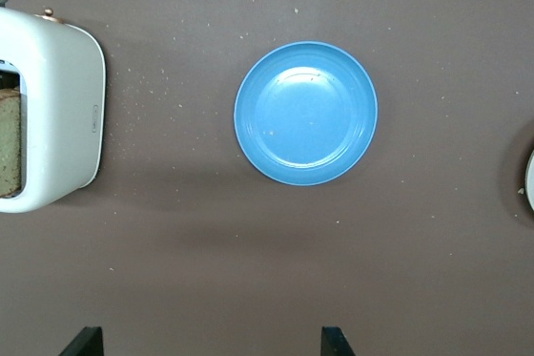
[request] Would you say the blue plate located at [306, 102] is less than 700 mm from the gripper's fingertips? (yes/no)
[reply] Yes.
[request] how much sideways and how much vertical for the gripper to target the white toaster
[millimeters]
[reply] 229 mm left and 193 mm up in the gripper frame.
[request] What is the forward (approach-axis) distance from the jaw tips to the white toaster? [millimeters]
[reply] Roughly 225 mm.
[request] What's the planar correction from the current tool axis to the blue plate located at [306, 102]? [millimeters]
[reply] In the tool frame, pointing the fingers straight at the blue plate located at [306, 102] calls for a shift of 108 mm right and 161 mm up.
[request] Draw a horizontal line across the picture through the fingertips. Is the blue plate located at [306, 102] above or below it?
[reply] In the picture, the blue plate located at [306, 102] is above the fingertips.
